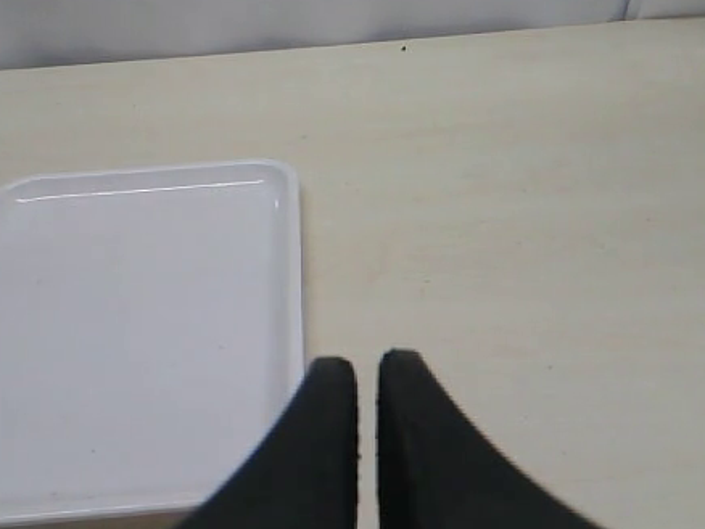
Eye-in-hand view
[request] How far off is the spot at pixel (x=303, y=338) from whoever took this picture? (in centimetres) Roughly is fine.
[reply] ~40 cm
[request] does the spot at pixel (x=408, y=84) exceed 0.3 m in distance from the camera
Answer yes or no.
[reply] yes
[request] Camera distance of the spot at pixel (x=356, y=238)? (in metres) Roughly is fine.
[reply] ~0.47 m
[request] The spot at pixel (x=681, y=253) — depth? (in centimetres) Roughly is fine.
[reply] ~45 cm
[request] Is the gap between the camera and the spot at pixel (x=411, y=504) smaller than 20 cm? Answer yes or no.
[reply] yes
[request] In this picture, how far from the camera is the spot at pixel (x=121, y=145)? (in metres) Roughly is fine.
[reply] ~0.58 m
